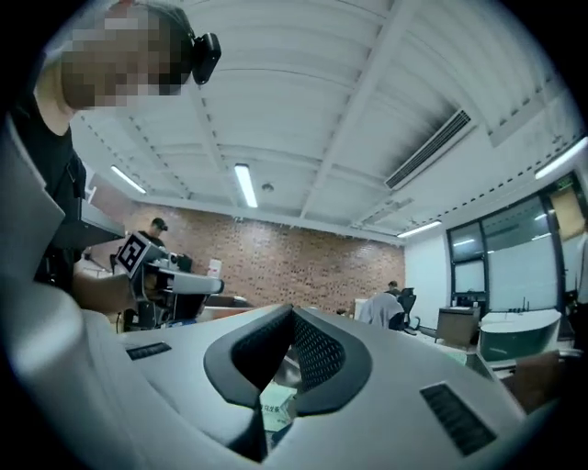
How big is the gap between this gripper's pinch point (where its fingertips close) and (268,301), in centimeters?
427.0

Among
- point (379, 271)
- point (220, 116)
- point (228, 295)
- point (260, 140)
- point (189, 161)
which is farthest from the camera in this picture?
point (379, 271)

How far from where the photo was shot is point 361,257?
4658 millimetres

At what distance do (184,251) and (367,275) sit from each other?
21.001 feet

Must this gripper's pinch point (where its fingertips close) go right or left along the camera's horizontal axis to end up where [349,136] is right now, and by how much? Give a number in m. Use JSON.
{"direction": "right", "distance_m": 1.042}

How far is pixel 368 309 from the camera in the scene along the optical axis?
6.274ft

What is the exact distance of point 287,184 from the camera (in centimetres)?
340.2

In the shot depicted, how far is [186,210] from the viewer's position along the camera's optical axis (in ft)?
14.15

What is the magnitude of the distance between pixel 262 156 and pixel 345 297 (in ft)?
15.70

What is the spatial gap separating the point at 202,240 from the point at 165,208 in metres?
2.23

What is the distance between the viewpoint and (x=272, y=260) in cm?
421.9

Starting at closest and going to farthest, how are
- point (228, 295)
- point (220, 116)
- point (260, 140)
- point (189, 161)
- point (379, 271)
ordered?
1. point (220, 116)
2. point (260, 140)
3. point (189, 161)
4. point (228, 295)
5. point (379, 271)

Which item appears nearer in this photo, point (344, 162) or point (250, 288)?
point (344, 162)

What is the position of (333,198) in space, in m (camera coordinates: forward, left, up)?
(3.685, -1.296, 0.990)

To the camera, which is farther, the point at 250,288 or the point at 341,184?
the point at 250,288

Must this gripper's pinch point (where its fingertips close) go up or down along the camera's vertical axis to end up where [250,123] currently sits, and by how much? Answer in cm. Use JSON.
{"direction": "up", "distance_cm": 189.3}

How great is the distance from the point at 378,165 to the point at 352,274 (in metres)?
3.56

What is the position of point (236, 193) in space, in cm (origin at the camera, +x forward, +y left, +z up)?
(407.5, 156.7, 127.6)

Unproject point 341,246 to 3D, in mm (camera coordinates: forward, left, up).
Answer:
(4661, -1927, -444)

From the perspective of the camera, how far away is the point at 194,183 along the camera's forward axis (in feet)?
12.27

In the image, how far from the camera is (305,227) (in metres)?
4.59

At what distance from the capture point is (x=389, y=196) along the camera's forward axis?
8.477 feet

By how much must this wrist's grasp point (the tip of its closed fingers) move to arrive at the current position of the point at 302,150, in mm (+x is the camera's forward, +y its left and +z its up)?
(2229, -306, 1625)

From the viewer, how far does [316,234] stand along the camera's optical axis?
4654mm

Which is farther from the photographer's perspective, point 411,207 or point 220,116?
point 411,207

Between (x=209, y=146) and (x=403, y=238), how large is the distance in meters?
7.26

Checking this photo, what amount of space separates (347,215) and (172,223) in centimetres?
621.8
